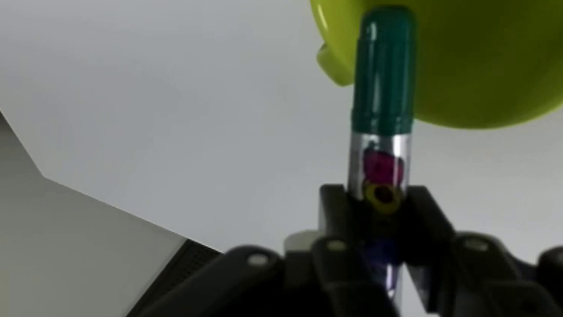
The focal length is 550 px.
1. What depth would a depth sensor at the camera report for pixel (143,253)? Roughly is fine.
1005 millimetres
2. Say which is more distant from the camera: the marker at (384,75) or the counter at (146,26).
the counter
3. Taking depth into account, what's the distance between the counter at (146,26) and pixel (22,309)? Roughly is fine.
732 millimetres
